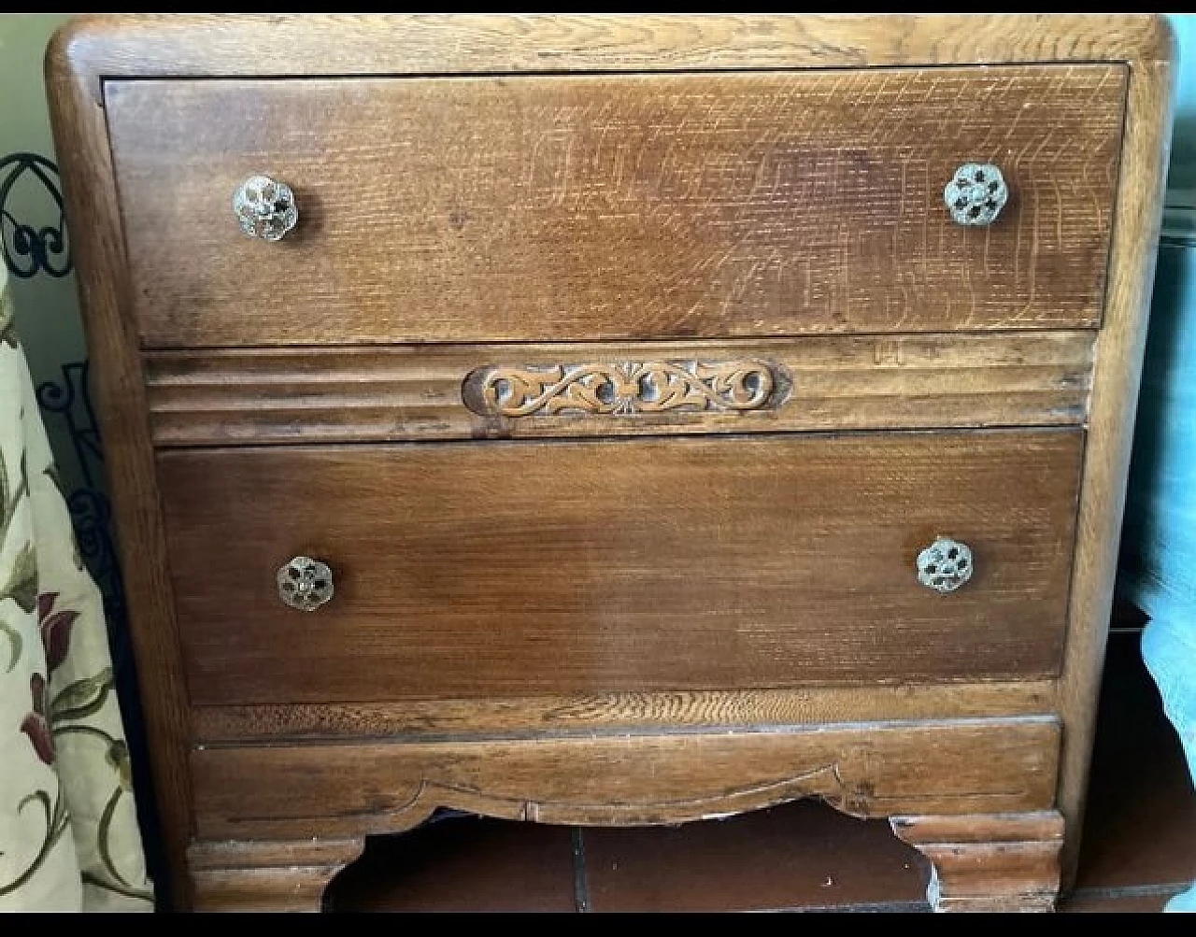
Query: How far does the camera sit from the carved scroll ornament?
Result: 1.28 meters
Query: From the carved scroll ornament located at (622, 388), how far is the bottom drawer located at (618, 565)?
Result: 0.14 meters
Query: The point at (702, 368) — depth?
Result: 1.28 meters
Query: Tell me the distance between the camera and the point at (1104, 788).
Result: 1.62 meters
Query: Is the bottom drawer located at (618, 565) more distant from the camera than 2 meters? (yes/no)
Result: No
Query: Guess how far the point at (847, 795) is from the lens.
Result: 1.39 meters
